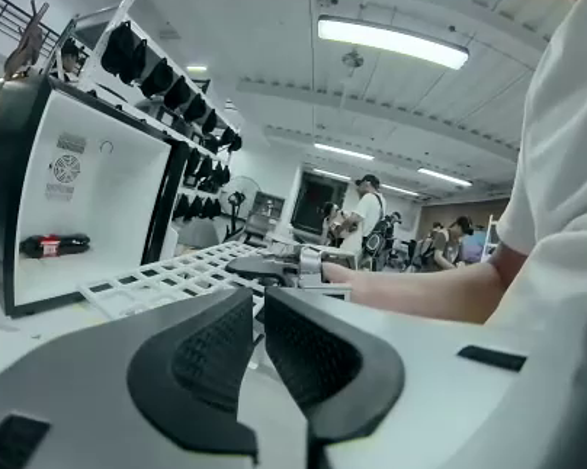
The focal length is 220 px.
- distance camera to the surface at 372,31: 1.14 m
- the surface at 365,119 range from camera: 3.32 m
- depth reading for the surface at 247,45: 1.96 m
